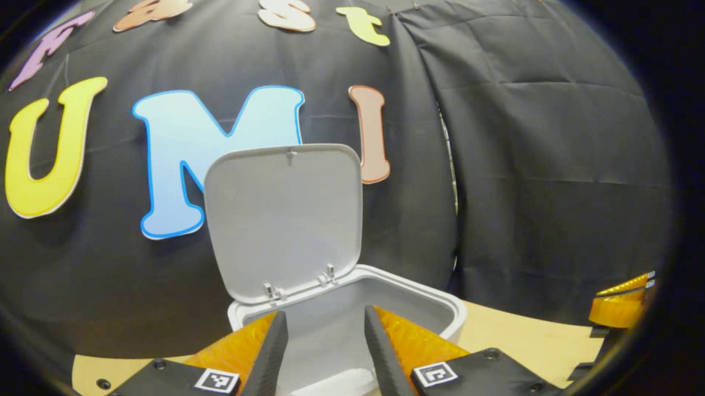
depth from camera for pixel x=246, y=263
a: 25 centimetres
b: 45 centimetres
a
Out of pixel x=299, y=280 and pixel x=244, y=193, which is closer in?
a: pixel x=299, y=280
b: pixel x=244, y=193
b
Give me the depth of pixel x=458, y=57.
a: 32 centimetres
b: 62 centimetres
b
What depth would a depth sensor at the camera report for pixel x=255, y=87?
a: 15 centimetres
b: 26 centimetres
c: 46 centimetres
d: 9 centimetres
c
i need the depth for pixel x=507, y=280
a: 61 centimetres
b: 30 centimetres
a
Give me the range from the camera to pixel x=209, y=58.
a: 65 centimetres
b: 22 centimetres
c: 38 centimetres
c
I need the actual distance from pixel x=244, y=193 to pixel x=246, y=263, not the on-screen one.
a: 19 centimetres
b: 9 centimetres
b
